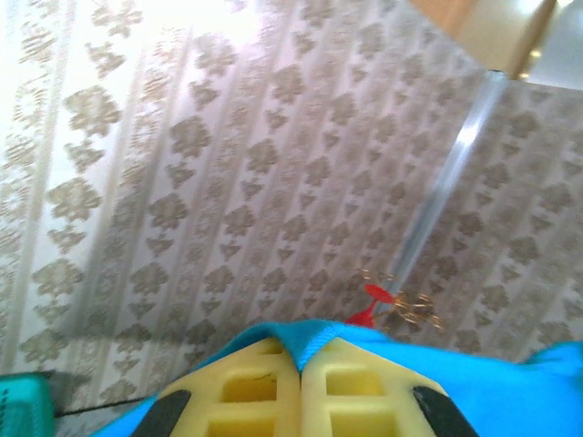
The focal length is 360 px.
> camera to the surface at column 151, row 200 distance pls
Roughly 580 mm from the viewpoint.
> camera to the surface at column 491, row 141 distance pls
Roughly 907 mm from the viewpoint.
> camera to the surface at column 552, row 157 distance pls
Roughly 802 mm from the viewpoint.
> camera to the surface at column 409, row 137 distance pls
Roughly 851 mm from the viewpoint.
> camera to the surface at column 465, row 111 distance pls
Roughly 920 mm from the viewpoint.
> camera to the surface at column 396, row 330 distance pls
Roughly 1059 mm from the viewpoint.
